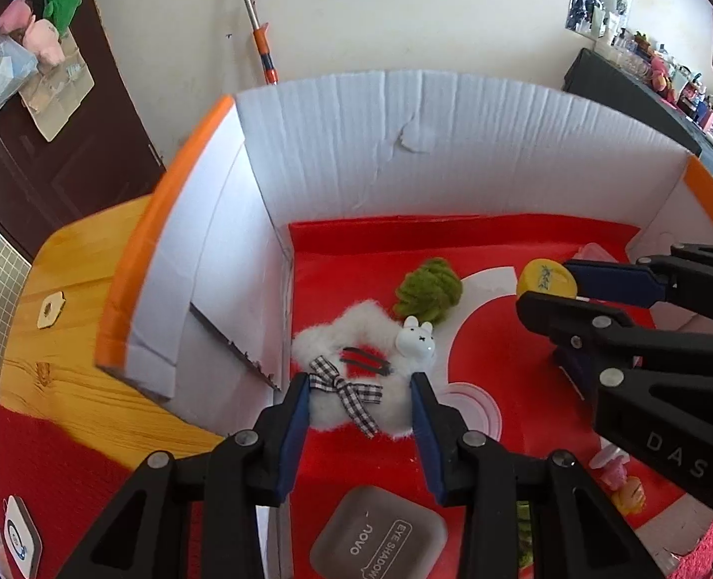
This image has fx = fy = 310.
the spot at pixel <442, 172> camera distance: 13.6 centimeters
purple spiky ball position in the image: Purple spiky ball not visible
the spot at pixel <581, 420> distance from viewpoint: 12.2 centimeters
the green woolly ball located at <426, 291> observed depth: 14.8 centimeters
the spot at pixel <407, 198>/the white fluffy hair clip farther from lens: The spot at pixel <407, 198>
